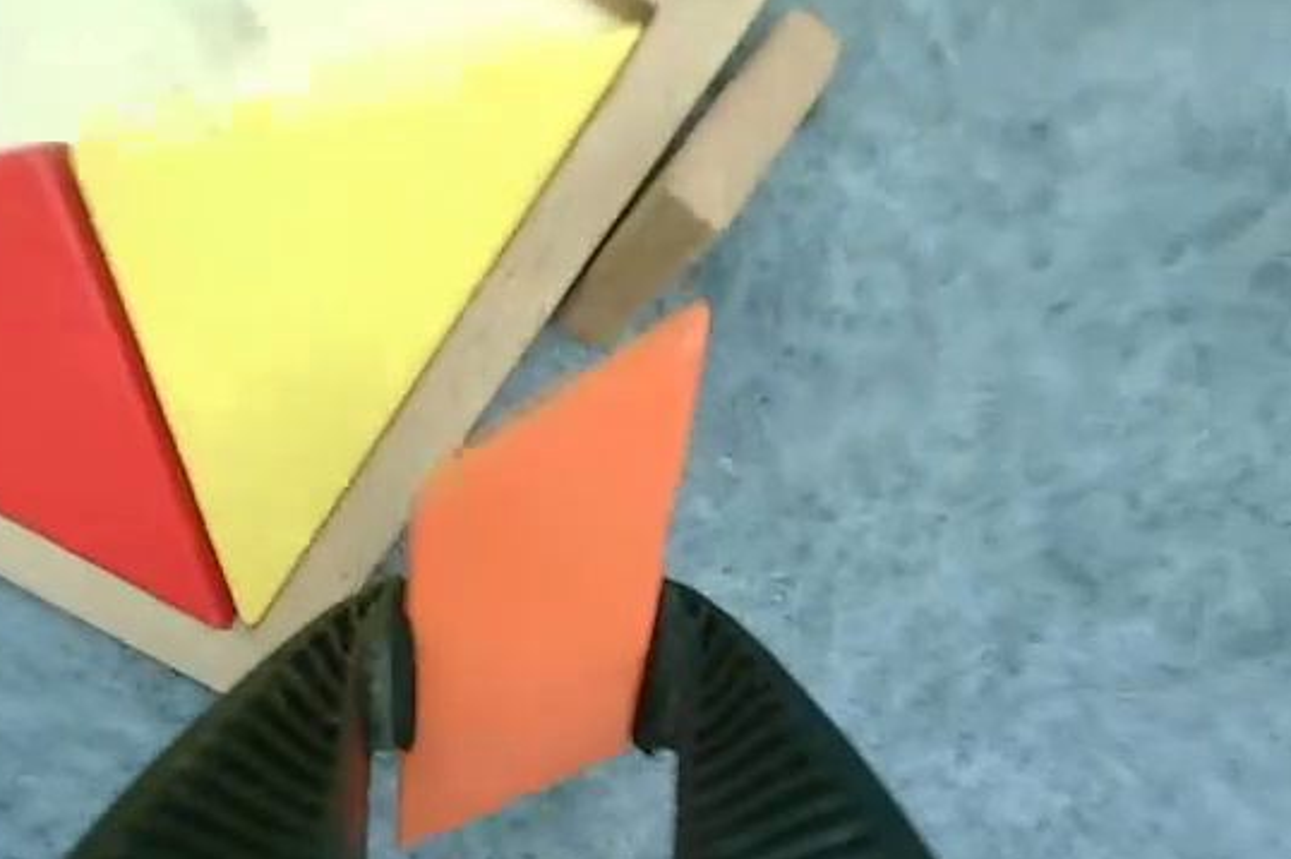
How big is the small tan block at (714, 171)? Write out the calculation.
Physical size ≈ 4.6 cm
Endpoints: (589, 339), (825, 24)
Size in pixels = √((825 − 589)² + (339 − 24)²) = 394 px
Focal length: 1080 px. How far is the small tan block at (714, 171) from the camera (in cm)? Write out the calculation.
Depth = focal length × physical size / size in pixels = 1080 × 4.6 / 394 = 12.6 cm
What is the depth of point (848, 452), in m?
0.150
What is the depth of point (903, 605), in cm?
16.0
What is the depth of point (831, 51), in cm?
12.4
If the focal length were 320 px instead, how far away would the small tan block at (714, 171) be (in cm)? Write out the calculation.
Depth = focal length × physical size / size in pixels = 320 × 4.6 / 394 = 3.7 cm
